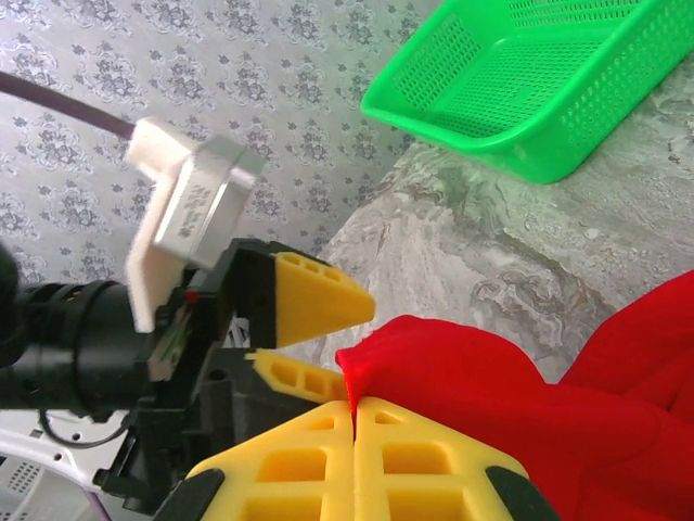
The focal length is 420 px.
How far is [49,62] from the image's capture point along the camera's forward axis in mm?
512

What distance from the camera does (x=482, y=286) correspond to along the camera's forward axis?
0.394 meters

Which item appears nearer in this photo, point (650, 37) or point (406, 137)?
point (650, 37)

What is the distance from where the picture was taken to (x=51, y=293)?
182mm

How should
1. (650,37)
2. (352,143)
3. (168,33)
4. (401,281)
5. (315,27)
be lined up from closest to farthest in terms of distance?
(650,37), (401,281), (168,33), (315,27), (352,143)

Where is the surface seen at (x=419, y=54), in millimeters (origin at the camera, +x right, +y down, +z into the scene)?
(104, -303, 619)

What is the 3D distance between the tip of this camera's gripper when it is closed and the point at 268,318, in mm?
153

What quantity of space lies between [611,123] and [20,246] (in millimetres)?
710

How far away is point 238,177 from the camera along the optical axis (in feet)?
0.471

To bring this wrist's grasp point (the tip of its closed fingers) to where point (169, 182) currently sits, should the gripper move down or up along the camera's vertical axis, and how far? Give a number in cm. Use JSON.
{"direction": "up", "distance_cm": 6.2}

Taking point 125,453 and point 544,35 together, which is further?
point 544,35

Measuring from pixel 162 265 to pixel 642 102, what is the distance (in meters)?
0.432

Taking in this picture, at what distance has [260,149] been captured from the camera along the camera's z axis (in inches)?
25.11

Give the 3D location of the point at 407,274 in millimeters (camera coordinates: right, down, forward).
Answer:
(66, 15, 480)

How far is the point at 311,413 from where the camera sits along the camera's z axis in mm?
84

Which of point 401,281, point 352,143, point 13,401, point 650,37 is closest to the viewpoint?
point 13,401

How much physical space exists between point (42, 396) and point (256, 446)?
14.7 cm

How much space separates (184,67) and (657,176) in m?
0.554

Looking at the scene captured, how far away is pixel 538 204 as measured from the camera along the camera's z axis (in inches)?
15.84

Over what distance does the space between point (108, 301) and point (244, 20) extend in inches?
20.56

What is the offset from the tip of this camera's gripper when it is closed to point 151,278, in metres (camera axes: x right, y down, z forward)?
(-0.072, -0.029, 0.058)

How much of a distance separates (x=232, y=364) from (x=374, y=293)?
0.365 metres

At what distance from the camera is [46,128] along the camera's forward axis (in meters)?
0.531

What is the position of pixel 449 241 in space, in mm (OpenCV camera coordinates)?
(110, -21, 461)

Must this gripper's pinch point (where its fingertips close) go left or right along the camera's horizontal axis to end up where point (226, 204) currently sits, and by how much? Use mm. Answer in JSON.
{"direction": "left", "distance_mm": 43}

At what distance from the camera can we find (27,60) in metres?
0.504
